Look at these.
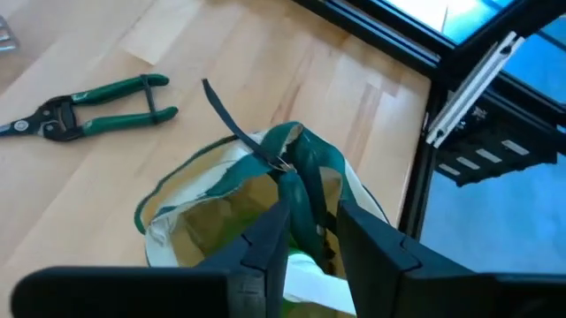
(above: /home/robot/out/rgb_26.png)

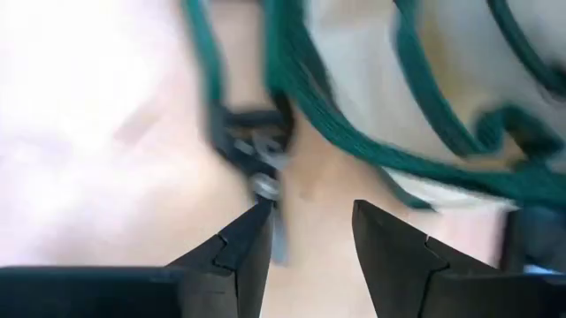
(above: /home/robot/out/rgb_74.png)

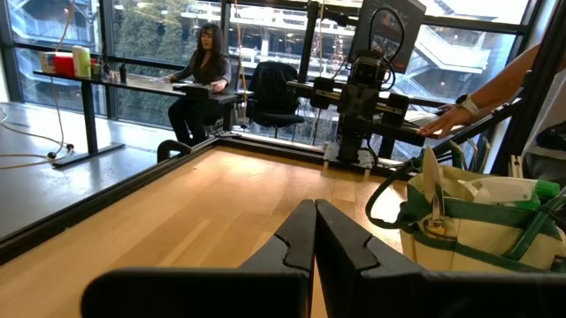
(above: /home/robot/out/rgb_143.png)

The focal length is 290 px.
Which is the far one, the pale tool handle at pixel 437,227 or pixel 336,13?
pixel 336,13
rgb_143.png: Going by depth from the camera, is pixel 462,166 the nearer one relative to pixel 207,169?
yes
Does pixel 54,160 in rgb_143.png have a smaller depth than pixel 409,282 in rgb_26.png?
no
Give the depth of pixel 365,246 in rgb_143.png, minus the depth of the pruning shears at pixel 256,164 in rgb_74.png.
-0.074 metres
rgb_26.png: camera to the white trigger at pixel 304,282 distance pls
0.144 metres
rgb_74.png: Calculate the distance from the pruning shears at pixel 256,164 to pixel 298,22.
0.090 metres
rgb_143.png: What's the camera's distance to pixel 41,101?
3.823 metres
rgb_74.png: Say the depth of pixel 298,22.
0.168 metres
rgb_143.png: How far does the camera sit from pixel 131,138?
3.553 metres
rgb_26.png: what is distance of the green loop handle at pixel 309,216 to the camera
0.188 metres
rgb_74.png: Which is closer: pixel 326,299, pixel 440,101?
pixel 326,299
